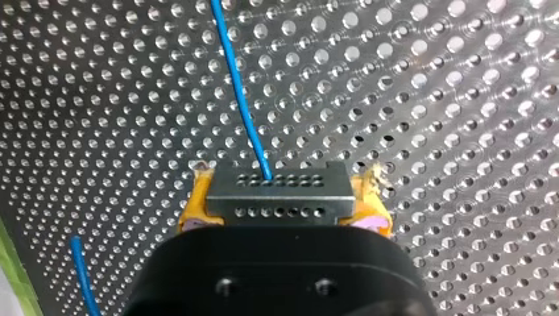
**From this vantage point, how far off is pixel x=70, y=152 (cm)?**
Its depth is about 37.6 cm.

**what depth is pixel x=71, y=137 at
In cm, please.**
The depth is 36.5 cm.

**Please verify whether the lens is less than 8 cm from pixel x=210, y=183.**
Nope

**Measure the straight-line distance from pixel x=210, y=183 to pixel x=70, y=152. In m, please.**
About 0.308 m.

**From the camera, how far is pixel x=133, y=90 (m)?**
Somewhere near 0.319 m.

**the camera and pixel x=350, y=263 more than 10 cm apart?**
Nope

